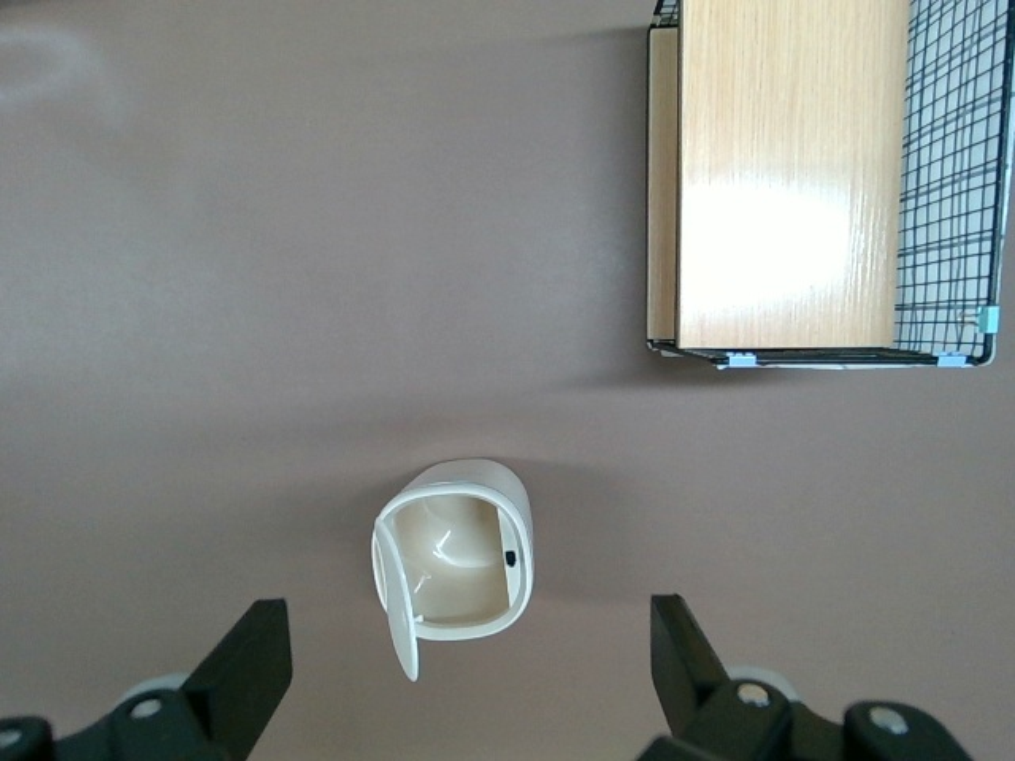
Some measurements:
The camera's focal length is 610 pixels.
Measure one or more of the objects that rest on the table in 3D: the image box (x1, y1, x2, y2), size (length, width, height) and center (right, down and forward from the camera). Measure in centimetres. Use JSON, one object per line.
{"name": "white plastic trash bin", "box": [371, 460, 533, 680], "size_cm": [13.4, 13.0, 23.2], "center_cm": [-4.6, 14.9, 52.7]}

